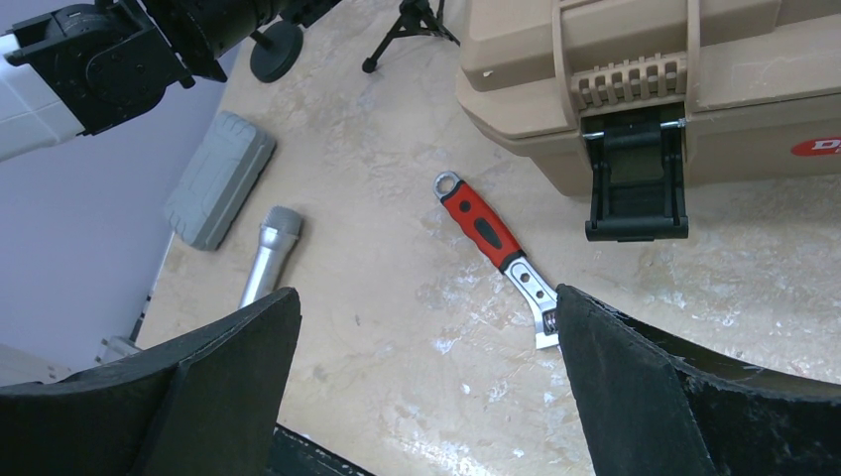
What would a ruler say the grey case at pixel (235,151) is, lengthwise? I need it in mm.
About 196 mm.
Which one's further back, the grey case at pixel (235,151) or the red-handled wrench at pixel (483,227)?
My answer is the grey case.
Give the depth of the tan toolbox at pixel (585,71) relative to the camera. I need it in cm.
Roughly 21.3 cm from the viewpoint.
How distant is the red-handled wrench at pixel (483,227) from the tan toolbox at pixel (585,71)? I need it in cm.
They're about 22.0 cm apart.
